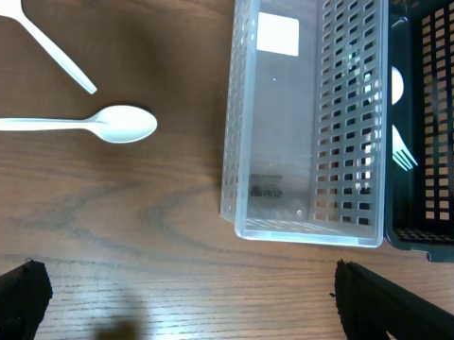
Would the NumPy slice img[:, img.shape[1] // 2:] include the part of the black basket at x=437, y=193?
Yes
Poking the black basket at x=437, y=193 so it moves away from the image's vertical centre line: right or left side?
Left
Sweeping your eyes across from the right edge, would the white perforated container at x=303, y=183 be seen after or before the midpoint?
Before
